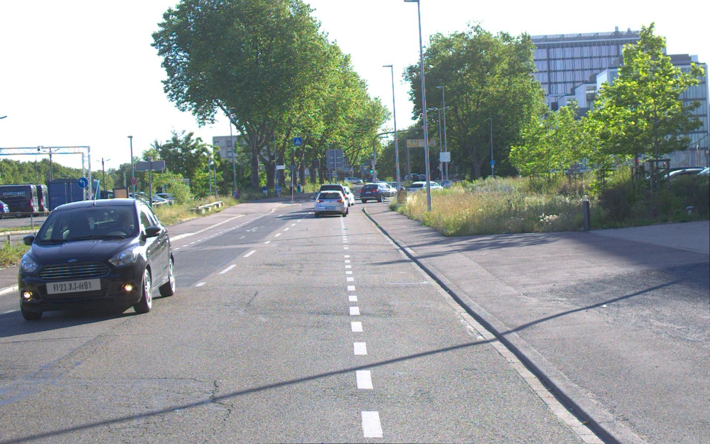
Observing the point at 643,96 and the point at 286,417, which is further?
the point at 643,96

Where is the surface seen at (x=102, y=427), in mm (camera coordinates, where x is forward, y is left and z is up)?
(8213, 1617, -1348)

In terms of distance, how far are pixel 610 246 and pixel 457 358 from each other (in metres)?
14.7

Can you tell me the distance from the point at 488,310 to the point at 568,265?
19.1 ft

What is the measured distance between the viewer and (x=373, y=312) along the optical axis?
50.1ft

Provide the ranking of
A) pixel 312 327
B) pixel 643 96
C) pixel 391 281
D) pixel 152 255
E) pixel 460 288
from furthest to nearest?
pixel 643 96 → pixel 391 281 → pixel 460 288 → pixel 152 255 → pixel 312 327

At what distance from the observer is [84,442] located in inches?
301

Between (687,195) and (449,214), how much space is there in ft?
26.1

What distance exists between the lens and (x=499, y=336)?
1300cm

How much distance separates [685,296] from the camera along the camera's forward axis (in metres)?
15.1

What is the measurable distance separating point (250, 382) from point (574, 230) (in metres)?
23.1

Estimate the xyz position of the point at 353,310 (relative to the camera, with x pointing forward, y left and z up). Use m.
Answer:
(15.49, -0.01, -1.13)

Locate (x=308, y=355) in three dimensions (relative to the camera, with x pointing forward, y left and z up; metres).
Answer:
(11.58, 0.41, -1.25)

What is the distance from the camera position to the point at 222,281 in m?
20.1

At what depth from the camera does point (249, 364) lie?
35.8 ft

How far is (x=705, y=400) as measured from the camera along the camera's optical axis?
873 cm

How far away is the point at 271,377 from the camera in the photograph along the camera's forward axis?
1021 centimetres

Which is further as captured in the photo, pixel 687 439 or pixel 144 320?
pixel 144 320

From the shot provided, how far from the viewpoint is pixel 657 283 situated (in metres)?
17.2

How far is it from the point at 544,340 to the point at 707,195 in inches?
1024

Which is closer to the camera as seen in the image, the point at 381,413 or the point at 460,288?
the point at 381,413

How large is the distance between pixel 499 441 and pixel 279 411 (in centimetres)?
175

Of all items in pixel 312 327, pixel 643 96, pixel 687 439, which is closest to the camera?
pixel 687 439
